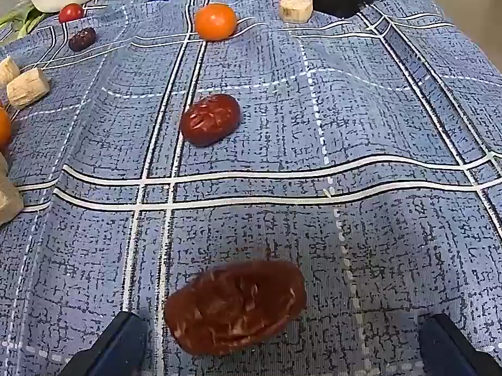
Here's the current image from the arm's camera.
the wrinkled red date how wide

2.6 cm

Camera distance of the wrinkled red date?

9.4 cm

